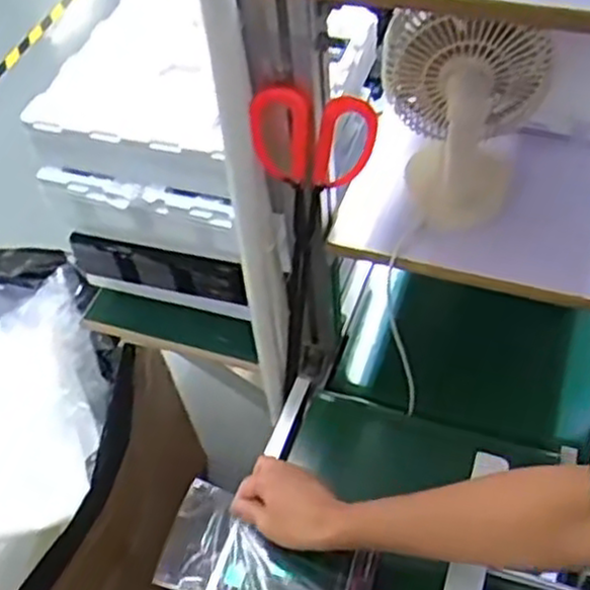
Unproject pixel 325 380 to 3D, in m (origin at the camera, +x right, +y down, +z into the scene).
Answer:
(0.037, 0.102, 0.906)

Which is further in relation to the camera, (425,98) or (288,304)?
(288,304)

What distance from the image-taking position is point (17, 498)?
982mm

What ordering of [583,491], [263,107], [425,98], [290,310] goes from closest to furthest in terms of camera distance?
[583,491] < [263,107] < [425,98] < [290,310]

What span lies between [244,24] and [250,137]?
88mm

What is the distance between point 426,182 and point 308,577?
37.9cm

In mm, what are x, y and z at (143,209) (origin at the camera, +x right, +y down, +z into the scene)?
(-161, -90, 806)

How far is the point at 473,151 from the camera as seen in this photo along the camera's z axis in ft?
2.36

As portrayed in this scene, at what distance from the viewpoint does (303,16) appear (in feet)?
1.78

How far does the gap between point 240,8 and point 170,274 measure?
0.42m

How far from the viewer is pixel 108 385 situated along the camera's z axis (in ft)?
3.73

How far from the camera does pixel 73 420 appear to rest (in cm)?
107.8

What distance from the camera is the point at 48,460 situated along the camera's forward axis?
1030 mm

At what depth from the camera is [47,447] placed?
3.422ft

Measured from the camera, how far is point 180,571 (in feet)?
2.26

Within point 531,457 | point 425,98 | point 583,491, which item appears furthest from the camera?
point 531,457

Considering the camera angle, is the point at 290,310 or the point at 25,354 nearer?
the point at 290,310

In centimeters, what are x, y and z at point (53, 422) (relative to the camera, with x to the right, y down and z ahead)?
(-34.1, 18.0, 106.6)

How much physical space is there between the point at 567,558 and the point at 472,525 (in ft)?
0.23

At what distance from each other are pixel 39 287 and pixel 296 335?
539mm

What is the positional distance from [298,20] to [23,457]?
73.3cm

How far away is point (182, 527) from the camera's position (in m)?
0.70

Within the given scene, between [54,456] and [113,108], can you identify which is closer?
[113,108]
